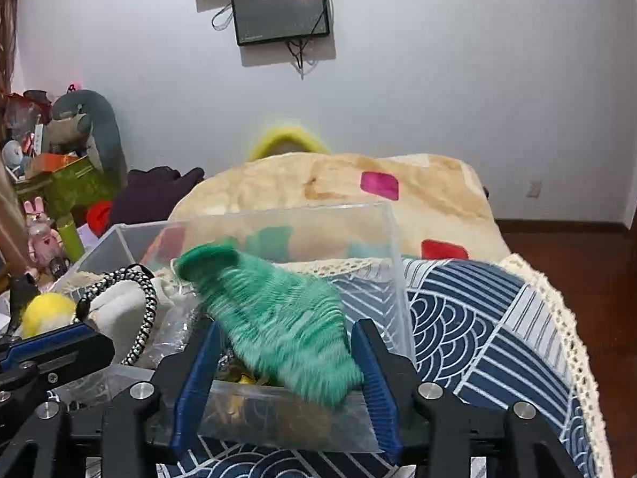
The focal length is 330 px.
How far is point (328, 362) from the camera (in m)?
0.112
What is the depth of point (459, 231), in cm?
55.2
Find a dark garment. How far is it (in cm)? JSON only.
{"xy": [151, 193], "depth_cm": 78.7}
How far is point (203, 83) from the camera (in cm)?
137.8
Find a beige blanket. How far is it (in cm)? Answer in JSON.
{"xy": [442, 203], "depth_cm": 63.0}
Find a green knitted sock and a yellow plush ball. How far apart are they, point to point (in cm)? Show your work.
Green knitted sock: at (285, 323), depth ≈ 13.1 cm
Yellow plush ball: at (50, 311), depth ≈ 17.4 cm
Gap in the image plane ≈ 15.2 cm
Depth gap = 17.4 - 13.1 = 4.3 cm
Straight-line distance = √(gap in the image plane² + depth gap²) = √(15.2² + 4.3²) = 15.8 cm
